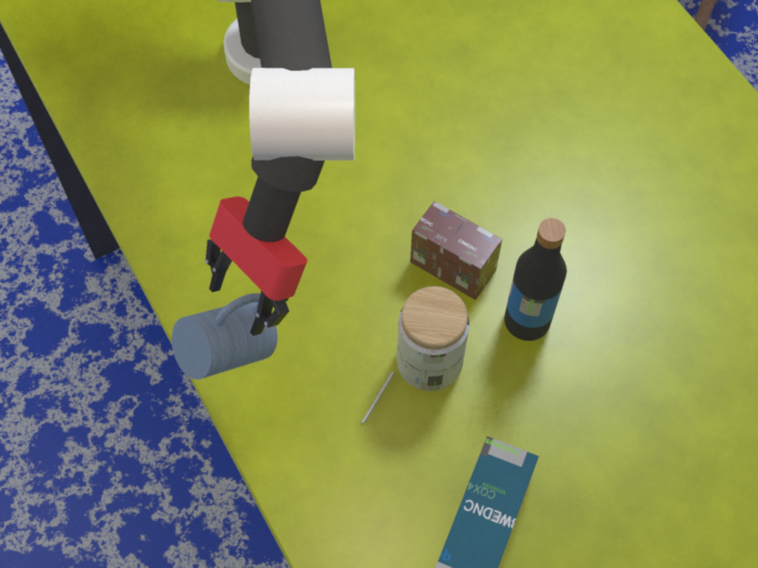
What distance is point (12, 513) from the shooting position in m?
2.33

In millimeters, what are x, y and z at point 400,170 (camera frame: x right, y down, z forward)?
(30, -155, 1589)

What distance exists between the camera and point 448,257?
1448 mm

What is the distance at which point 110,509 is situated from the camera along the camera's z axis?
91.72 inches

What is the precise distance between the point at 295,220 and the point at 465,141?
26.4 cm

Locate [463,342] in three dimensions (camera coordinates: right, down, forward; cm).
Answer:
(9.7, 6.7, 134.6)

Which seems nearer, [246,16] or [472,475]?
[472,475]

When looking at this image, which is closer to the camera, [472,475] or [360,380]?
[472,475]

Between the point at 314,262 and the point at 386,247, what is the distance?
0.321ft

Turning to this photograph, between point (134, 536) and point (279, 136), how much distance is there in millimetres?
1405

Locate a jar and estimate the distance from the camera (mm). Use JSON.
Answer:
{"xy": [431, 338], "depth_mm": 1325}

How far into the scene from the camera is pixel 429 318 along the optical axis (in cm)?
133.6

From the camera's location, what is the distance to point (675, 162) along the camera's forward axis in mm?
1597

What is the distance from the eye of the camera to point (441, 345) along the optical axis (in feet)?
4.34

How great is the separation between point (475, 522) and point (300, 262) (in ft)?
1.17

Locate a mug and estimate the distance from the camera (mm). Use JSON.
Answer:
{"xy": [221, 339], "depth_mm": 1271}

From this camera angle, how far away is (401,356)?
4.578ft

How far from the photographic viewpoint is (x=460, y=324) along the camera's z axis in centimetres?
133.3

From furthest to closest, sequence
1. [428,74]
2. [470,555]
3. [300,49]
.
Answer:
[428,74]
[470,555]
[300,49]
